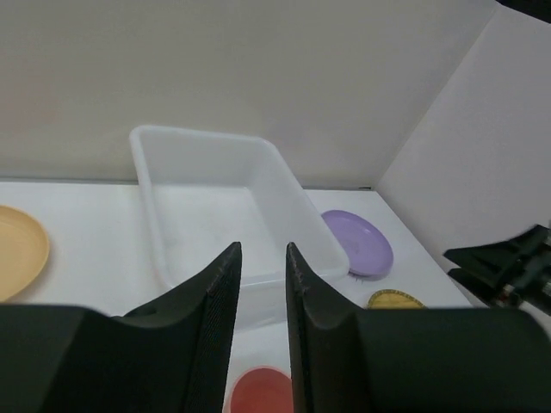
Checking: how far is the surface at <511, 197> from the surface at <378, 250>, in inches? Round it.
12 in

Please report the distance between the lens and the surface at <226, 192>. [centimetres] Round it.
78 cm

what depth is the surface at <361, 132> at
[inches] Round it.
35 in

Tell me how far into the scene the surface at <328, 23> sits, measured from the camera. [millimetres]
640 mm

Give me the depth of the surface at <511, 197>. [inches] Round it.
30 in

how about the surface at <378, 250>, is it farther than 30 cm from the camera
yes

